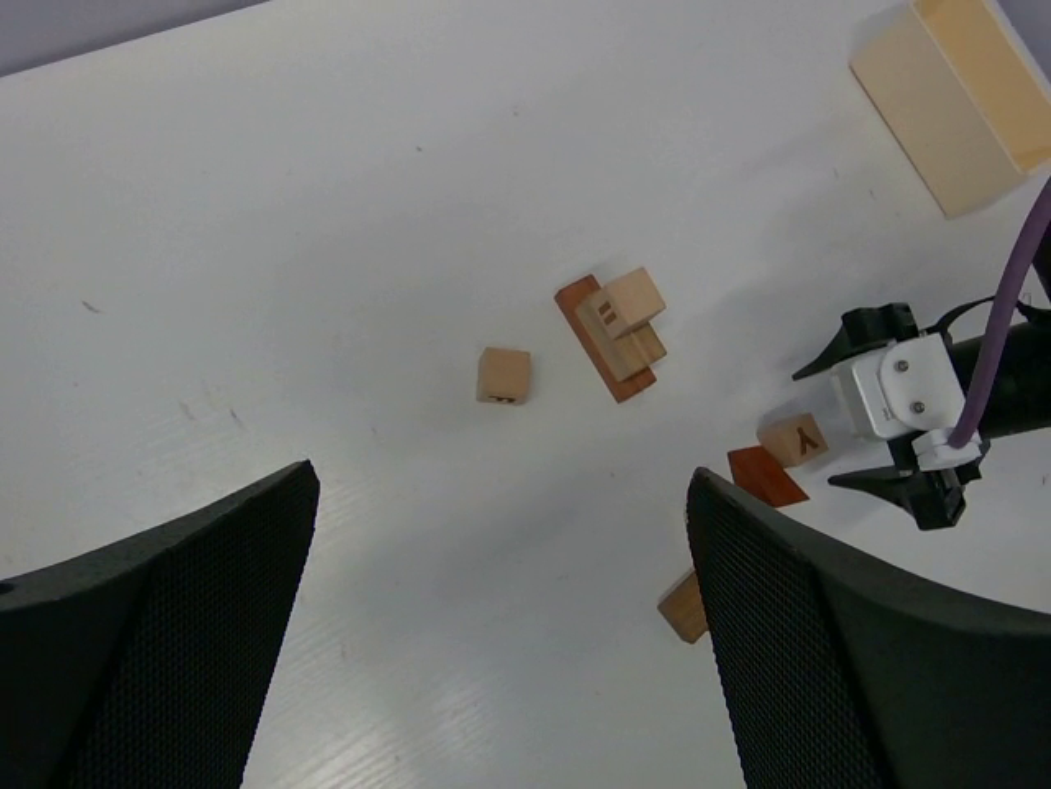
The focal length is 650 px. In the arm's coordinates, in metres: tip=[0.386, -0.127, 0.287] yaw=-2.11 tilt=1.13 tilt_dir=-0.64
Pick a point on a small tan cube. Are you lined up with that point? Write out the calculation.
Small tan cube: at (504, 370)
Going straight down, the gripper lands at: (425, 525)
Error right in the image ≈ 0.045 m
Error up in the image ≈ 0.097 m
Image right, in the arm's axes = (cos(yaw), sin(yaw)) = (cos(-2.11), sin(-2.11)) = (-0.513, -0.858)
Image up, in the arm's axes = (-sin(yaw), cos(yaw)) = (0.858, -0.513)
Move = error right · image right + error up · image up = 0.045 · (-0.513, -0.858) + 0.097 · (0.858, -0.513) = (0.060, -0.088) m
Target = tip + move = (0.386, -0.127) + (0.060, -0.088) = (0.446, -0.215) m
Distance to move = √(0.060² + (-0.088)²) = 0.107 m
Lined up (within 0.02 m)? 0.107 ≥ 0.02, so no
